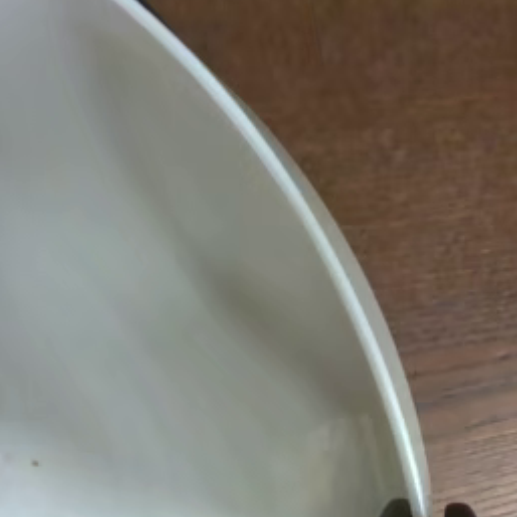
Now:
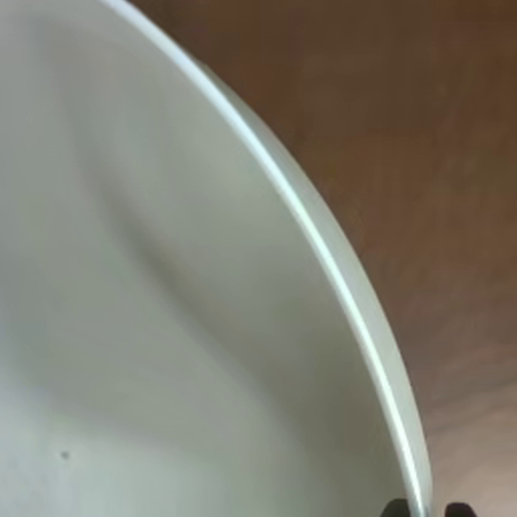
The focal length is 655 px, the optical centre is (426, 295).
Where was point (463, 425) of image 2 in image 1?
out of view
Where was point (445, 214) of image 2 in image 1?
out of view
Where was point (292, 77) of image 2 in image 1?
[409, 10]
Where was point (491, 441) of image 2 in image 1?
out of view
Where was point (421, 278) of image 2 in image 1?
out of view
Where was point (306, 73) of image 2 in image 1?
[424, 6]
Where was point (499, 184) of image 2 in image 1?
out of view
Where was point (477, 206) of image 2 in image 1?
out of view
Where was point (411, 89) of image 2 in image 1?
out of view
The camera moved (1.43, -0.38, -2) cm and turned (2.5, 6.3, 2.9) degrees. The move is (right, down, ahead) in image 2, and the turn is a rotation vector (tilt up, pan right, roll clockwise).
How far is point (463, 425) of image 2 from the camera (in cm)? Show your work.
In image 1: out of view, so can't triangulate
Depth by eye: about 23.4 cm
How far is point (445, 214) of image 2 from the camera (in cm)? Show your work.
In image 1: out of view, so can't triangulate
Depth by eye: about 24.0 cm
